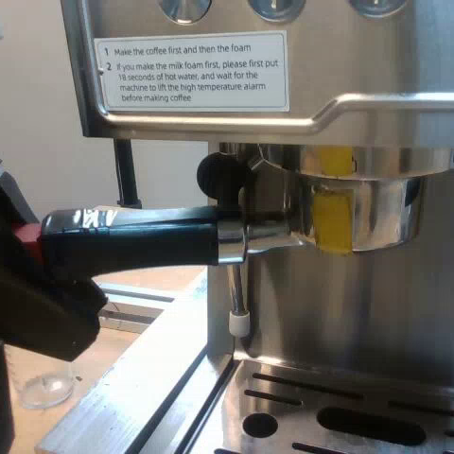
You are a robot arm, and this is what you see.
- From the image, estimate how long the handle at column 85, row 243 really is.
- about 71 mm
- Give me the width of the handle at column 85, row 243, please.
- about 25 mm
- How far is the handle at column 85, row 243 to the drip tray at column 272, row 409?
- about 154 mm
